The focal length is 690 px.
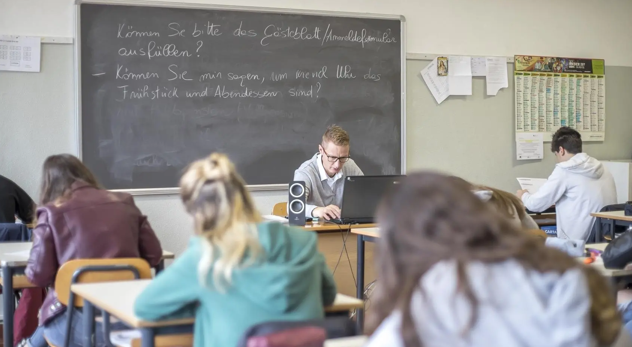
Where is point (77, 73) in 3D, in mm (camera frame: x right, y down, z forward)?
(-1642, -688, 4768)

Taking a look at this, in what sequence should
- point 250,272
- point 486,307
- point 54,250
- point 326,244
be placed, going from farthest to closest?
point 326,244 → point 54,250 → point 250,272 → point 486,307

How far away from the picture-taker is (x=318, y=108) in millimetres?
5517

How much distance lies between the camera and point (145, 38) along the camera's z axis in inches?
195

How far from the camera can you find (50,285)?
9.72ft

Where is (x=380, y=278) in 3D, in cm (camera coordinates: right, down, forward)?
(11, 18, 119)

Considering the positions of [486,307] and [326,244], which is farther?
[326,244]

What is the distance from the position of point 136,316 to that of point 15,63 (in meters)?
3.24

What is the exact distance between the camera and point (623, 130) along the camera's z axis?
6718 millimetres

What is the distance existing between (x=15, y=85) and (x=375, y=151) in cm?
276

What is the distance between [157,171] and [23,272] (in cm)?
197

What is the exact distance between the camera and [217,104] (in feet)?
17.1

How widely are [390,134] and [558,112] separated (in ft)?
5.83

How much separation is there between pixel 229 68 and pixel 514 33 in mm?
2694

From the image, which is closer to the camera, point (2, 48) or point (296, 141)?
point (2, 48)

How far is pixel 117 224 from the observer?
2.92 metres

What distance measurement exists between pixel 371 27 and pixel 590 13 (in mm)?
2377

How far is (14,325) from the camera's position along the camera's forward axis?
385cm

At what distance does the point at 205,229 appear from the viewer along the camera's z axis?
6.36ft

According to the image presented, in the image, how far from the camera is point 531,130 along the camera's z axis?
20.8ft

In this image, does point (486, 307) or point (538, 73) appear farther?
point (538, 73)

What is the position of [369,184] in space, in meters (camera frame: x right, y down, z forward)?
(0.32, 0.06, 4.10)

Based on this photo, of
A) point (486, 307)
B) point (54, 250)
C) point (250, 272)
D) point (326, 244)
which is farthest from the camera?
point (326, 244)
